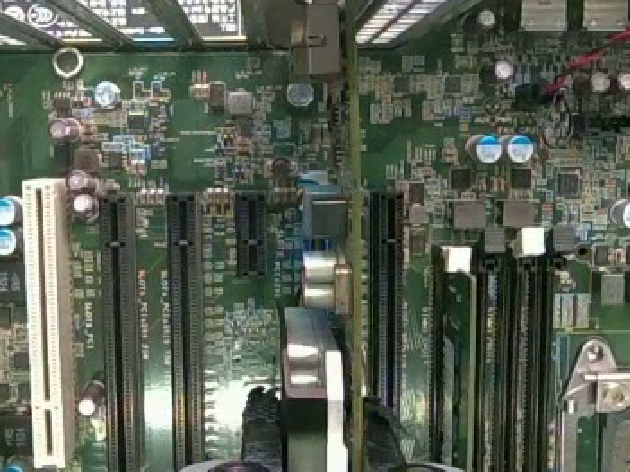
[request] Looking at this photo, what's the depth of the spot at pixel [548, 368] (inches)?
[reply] 9.0 in
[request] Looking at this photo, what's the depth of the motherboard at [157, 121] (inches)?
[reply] 8.3 in
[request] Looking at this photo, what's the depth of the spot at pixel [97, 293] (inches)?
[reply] 8.5 in
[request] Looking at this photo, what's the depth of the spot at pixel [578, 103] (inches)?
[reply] 8.6 in
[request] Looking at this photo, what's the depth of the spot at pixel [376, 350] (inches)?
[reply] 8.8 in
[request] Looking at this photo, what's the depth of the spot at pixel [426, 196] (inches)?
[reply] 8.6 in
